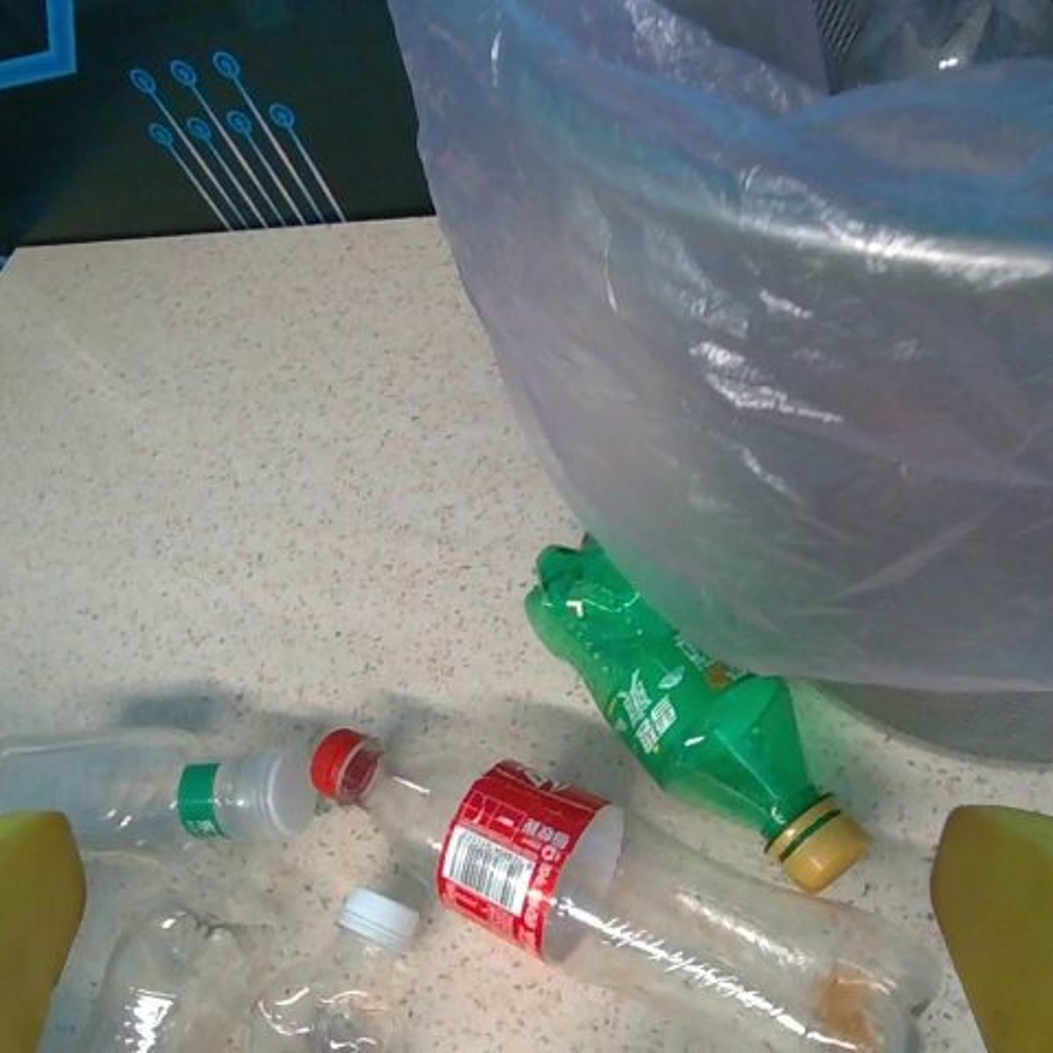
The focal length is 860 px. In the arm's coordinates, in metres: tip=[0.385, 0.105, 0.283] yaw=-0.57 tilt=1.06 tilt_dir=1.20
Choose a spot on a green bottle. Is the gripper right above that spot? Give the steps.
Green bottle: at (711, 729)
Spot straight below the gripper: (738, 999)
Gap right in the picture ≈ 0.005 m (measured parallel to the ground, though from here the point appears left of the landing spot)
Gap up in the picture ≈ 0.084 m
Picture right, in the arm's axes = (cos(yaw), sin(yaw)) = (cos(-0.57), sin(-0.57)) = (0.842, -0.540)
Picture up, in the arm's axes = (-sin(yaw), cos(yaw)) = (0.540, 0.842)
Move = gap right × picture right + gap up × picture up = 0.005 × (0.842, -0.540) + 0.084 × (0.540, 0.842) = (0.050, 0.068) m
Goal = tip + move = (0.385, 0.105) + (0.050, 0.068) = (0.435, 0.173) m
Distance to move = √(0.050² + 0.068²) = 0.084 m
Lined up (within 0.02 m)? 0.084 ≥ 0.02, so no
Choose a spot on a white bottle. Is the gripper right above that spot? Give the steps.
White bottle: at (134, 788)
Spot straight below the gripper: (738, 999)
Gap right in the picture ≈ -0.251 m
Gap up in the picture ≈ 0.089 m
Picture right, in the arm's axes = (cos(yaw), sin(yaw)) = (cos(-0.57), sin(-0.57)) = (0.842, -0.540)
Picture up, in the arm's axes = (-sin(yaw), cos(yaw)) = (0.540, 0.842)
Move = gap right × picture right + gap up × picture up = -0.251 × (0.842, -0.540) + 0.089 × (0.540, 0.842) = (-0.163, 0.210) m
Goal = tip + move = (0.385, 0.105) + (-0.163, 0.210) = (0.222, 0.315) m
Distance to move = √((-0.163)² + 0.210²) = 0.266 m
Lined up (within 0.02 m)? 0.266 ≥ 0.02, so no
